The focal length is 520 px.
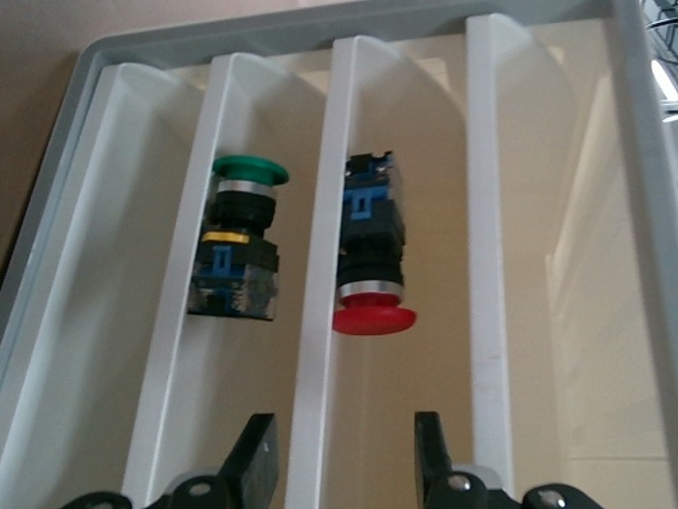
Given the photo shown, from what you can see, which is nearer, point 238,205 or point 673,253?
point 673,253

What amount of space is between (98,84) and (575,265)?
0.331m

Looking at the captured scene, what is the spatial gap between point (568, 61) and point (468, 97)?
0.241 ft

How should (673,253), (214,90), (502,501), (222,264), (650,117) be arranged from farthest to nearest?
(214,90) → (222,264) → (650,117) → (673,253) → (502,501)

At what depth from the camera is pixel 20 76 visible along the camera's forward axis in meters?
0.260

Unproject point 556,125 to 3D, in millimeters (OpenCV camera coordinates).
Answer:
(128, -76, 296)

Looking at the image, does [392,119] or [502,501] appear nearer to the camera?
[502,501]

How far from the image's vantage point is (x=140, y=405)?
21.1cm

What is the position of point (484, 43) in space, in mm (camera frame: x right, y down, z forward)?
(66, -96, 230)

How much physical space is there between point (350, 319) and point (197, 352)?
0.235ft

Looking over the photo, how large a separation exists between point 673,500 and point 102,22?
1.181 ft

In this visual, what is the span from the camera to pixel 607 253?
0.846ft

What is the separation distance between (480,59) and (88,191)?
0.200m

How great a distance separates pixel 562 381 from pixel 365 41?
346 mm

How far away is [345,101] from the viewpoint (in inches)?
9.51

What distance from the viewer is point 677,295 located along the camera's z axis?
169mm

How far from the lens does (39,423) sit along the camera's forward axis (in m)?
0.241

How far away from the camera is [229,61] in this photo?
26.8 centimetres

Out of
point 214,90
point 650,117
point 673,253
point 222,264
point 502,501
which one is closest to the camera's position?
point 502,501

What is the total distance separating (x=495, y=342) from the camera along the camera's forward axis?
0.593 ft

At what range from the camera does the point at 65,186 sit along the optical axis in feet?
0.867

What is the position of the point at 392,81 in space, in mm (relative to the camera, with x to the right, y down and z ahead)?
(27, -87, 258)

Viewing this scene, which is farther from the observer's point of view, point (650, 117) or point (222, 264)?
point (222, 264)
